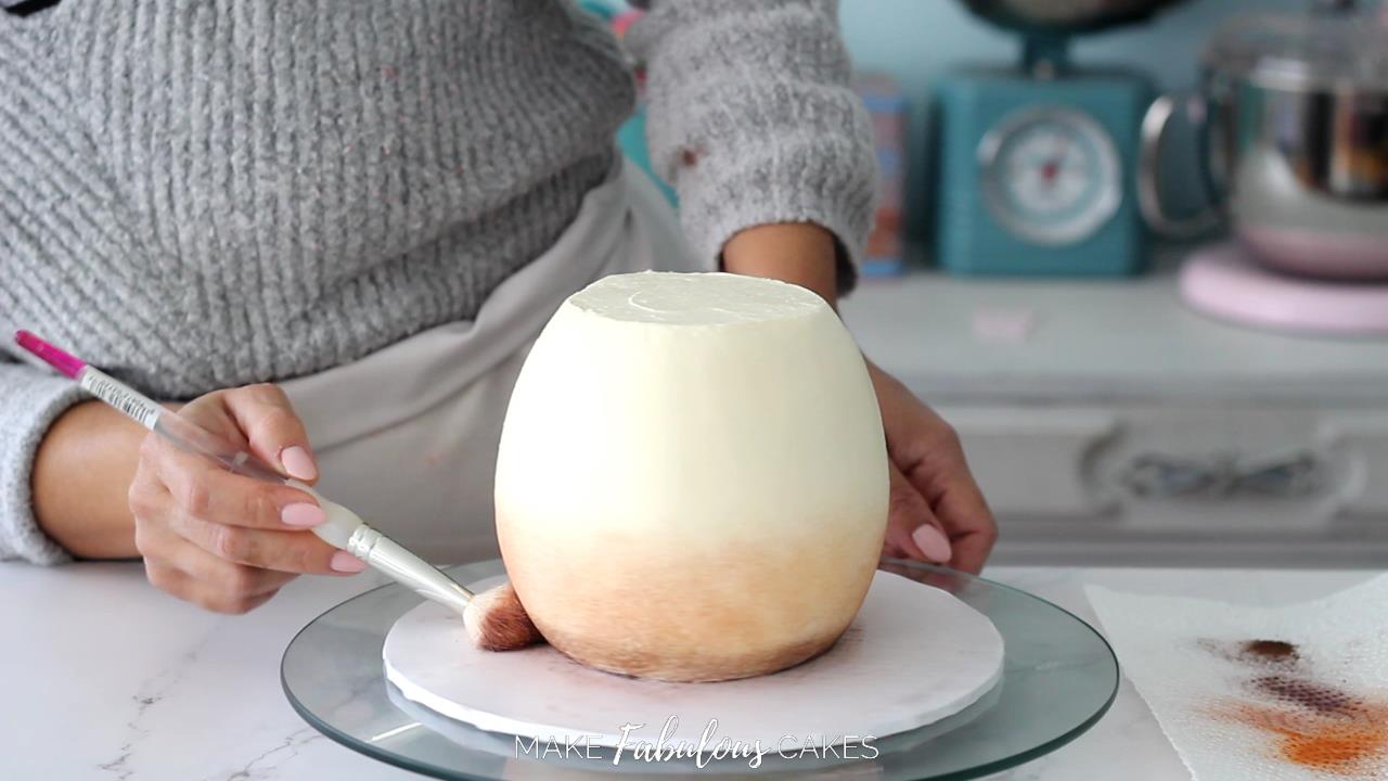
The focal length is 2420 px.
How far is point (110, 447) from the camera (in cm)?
115.2
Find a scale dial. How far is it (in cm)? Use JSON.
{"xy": [1050, 176], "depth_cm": 232.7}
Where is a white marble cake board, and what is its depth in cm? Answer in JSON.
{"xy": [802, 701], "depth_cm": 89.0}
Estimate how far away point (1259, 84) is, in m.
2.153
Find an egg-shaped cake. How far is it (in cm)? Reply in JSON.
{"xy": [693, 475], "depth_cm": 88.7}
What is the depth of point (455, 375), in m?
1.282
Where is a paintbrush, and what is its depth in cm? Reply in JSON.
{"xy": [341, 527], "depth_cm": 99.4}
